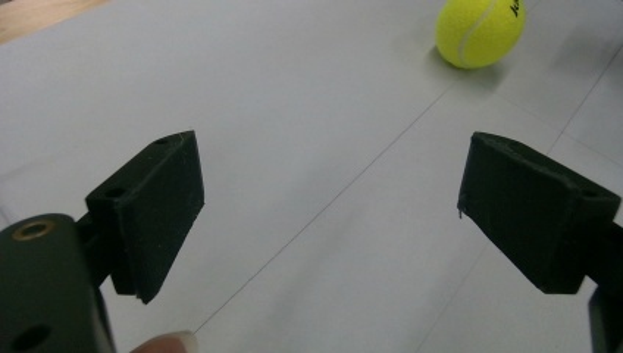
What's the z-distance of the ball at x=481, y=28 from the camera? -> The distance from the camera to the ball at x=481, y=28 is 24.4cm.
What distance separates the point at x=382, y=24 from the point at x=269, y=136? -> The distance of the point at x=382, y=24 from the point at x=269, y=136 is about 18.3cm.
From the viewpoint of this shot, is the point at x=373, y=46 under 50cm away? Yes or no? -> yes
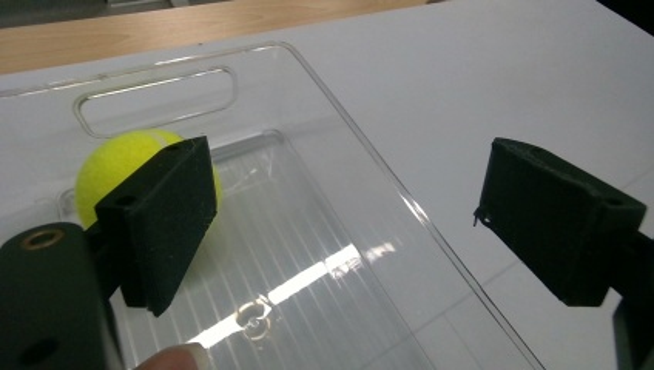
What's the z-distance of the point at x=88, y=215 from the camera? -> The distance from the camera to the point at x=88, y=215 is 15.6cm.
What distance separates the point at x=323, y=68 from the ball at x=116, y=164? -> The distance of the point at x=323, y=68 from the ball at x=116, y=164 is about 20.9cm.
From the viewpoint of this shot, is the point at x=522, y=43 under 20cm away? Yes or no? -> no
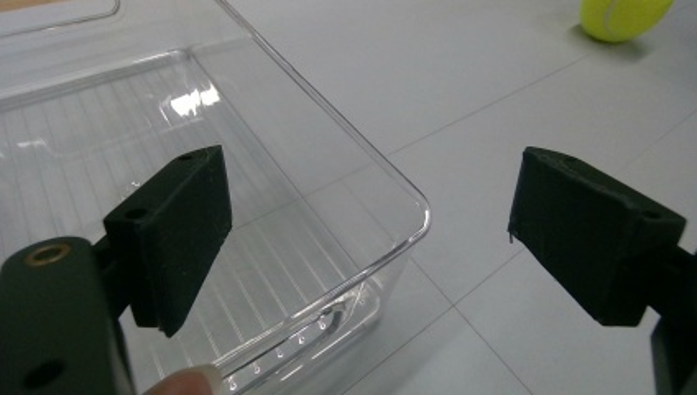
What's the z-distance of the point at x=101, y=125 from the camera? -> The distance from the camera to the point at x=101, y=125 is 21.3cm.
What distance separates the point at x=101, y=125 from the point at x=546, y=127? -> The distance of the point at x=101, y=125 from the point at x=546, y=127 is about 29.1cm.
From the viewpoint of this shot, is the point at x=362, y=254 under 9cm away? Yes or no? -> no
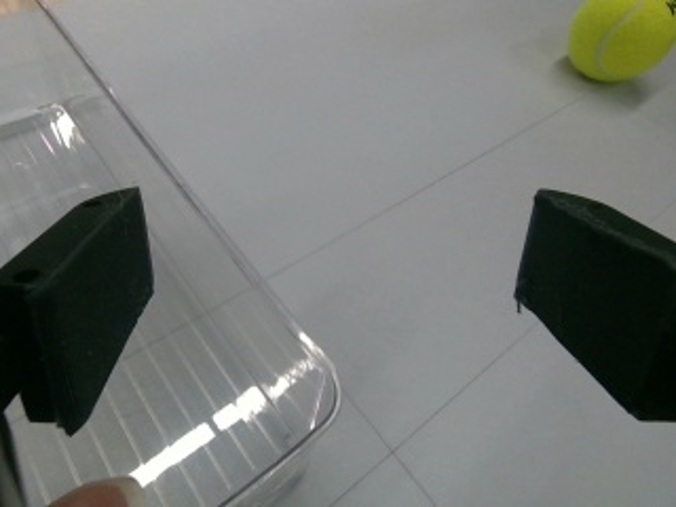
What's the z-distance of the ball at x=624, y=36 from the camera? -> The distance from the camera to the ball at x=624, y=36 is 31.7cm.
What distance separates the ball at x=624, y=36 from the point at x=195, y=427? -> The distance of the ball at x=624, y=36 from the point at x=195, y=427 is about 35.4cm.
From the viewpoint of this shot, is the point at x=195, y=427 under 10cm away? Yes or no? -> no
